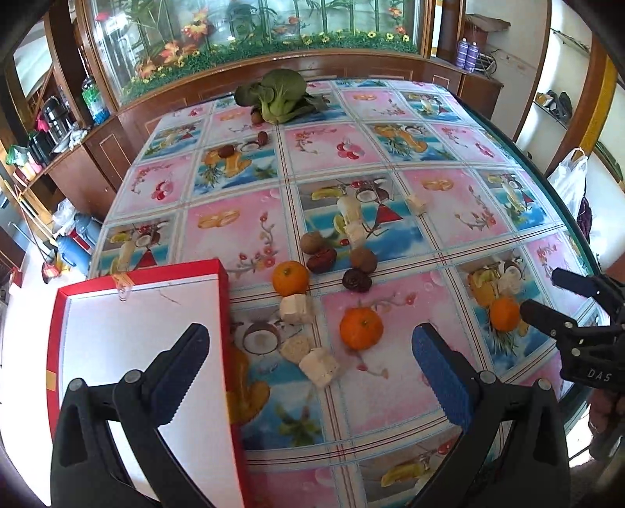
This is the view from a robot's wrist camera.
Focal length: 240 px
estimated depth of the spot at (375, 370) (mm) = 174
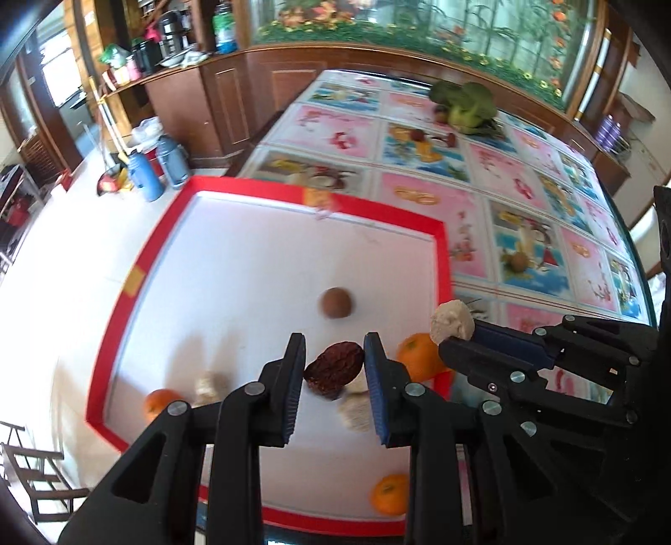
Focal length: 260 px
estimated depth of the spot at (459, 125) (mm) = 353
